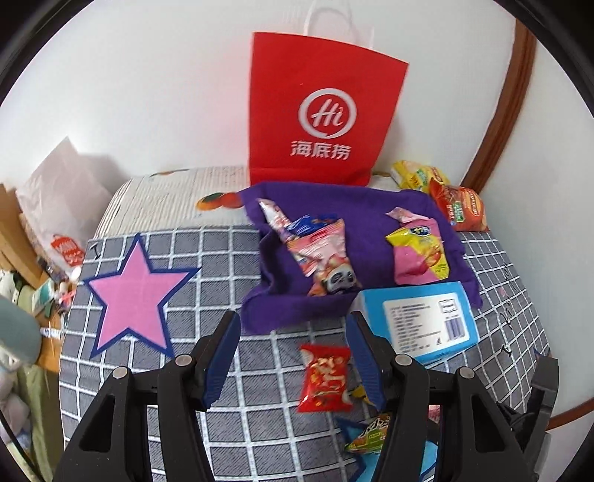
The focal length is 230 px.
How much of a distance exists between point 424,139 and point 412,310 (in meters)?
0.48

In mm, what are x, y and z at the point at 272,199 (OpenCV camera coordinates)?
(-32, -89, 343)

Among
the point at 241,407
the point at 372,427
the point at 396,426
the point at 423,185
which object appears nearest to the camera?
the point at 396,426

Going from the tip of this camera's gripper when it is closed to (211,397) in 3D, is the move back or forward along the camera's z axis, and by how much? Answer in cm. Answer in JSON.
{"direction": "back", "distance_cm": 6.5}

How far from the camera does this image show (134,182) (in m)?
0.37

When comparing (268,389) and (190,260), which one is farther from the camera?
(190,260)

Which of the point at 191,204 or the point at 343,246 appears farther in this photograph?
the point at 191,204

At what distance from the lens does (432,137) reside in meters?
0.45

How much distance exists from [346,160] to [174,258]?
0.30 m

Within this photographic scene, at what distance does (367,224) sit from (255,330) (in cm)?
24.6

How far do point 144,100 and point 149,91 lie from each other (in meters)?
0.02

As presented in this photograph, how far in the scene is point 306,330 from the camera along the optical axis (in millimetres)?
246

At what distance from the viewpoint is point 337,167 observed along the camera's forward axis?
0.36 metres

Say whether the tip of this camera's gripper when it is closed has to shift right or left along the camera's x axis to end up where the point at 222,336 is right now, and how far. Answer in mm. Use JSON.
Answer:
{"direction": "left", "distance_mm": 29}

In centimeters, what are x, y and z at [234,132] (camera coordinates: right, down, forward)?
(-11.3, -24.0, 38.3)

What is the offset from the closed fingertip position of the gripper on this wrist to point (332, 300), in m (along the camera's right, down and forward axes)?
(0.041, 0.011, 0.105)

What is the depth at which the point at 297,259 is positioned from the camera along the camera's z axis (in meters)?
0.29

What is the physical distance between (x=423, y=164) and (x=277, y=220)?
1.580 feet

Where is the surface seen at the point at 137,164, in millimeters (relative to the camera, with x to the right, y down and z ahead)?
(-328, -198, 371)

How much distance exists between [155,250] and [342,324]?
0.27 metres

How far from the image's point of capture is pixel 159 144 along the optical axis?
0.36m

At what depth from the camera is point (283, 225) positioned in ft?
0.97

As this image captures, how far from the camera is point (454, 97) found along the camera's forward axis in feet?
1.15

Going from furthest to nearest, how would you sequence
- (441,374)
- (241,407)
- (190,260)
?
(190,260), (241,407), (441,374)

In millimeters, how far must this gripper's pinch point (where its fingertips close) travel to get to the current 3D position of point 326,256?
117

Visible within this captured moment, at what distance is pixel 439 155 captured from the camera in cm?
49.7
